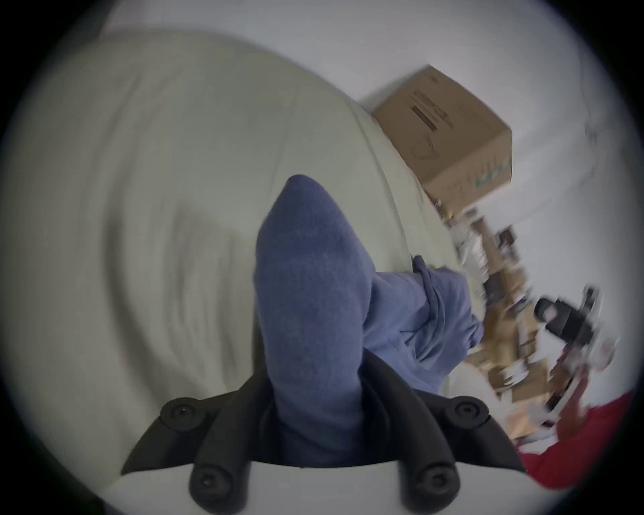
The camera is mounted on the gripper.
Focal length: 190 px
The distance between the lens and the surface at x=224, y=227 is 0.116 m.
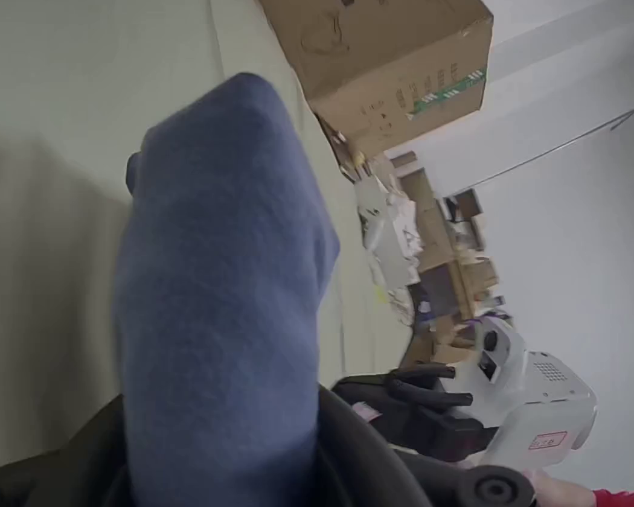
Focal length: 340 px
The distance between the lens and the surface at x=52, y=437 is 0.091 m.
